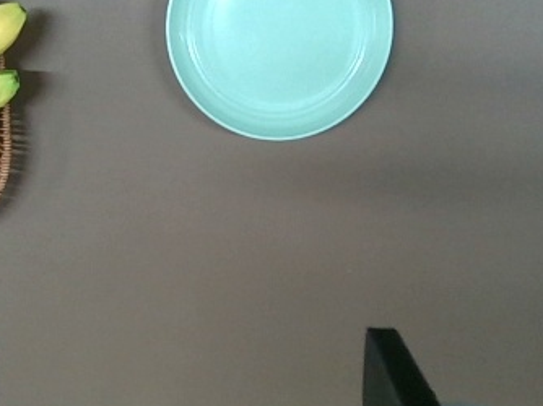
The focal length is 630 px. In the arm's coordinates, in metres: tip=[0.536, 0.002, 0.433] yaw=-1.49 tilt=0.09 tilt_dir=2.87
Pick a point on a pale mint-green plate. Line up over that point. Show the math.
Pale mint-green plate: at (282, 4)
Where the gripper would land: (223, 112)
Error right in the image ≈ 0.055 m
Error up in the image ≈ 0.097 m
Image right, in the arm's axes = (cos(yaw), sin(yaw)) = (cos(-1.49), sin(-1.49)) = (0.081, -0.997)
Image up, in the arm's axes = (-sin(yaw), cos(yaw)) = (0.997, 0.081)
Move = error right * image right + error up * image up = 0.055 * (0.081, -0.997) + 0.097 * (0.997, 0.081) = (0.101, -0.047) m
Goal = tip + move = (0.536, 0.002) + (0.101, -0.047) = (0.637, -0.045) m
Distance to move = sqrt(0.101^2 + (-0.047)^2) = 0.111 m
Lined up already (within 0.02 m)? 0.111 >= 0.02, so no
